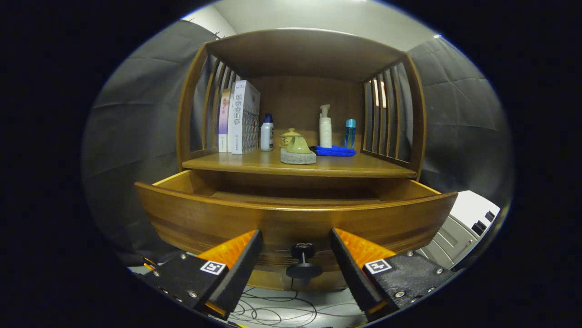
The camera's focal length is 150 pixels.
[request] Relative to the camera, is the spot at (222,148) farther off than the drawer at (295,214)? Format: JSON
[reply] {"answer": true}
